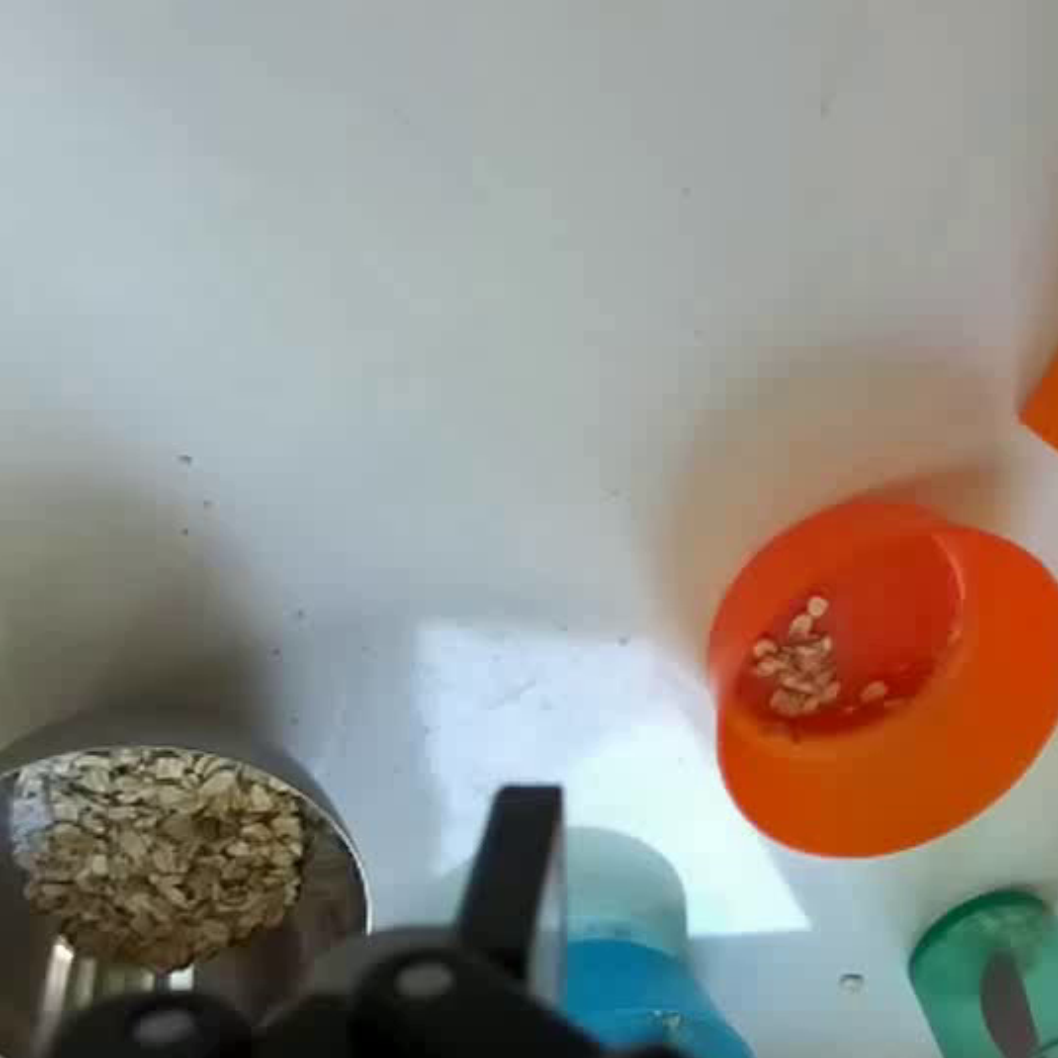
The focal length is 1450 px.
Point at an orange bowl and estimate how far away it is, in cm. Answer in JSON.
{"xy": [861, 774], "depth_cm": 47.8}
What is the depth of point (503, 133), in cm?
37.2
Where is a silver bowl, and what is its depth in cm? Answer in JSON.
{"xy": [6, 977], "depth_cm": 41.3}
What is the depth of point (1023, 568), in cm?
43.5
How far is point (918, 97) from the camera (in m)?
0.40
